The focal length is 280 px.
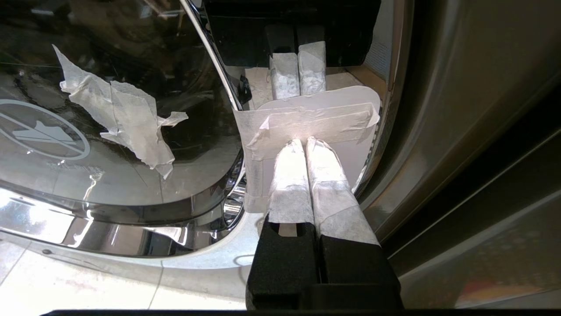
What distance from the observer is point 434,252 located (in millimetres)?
252

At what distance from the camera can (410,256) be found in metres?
0.28

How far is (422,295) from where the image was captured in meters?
0.31
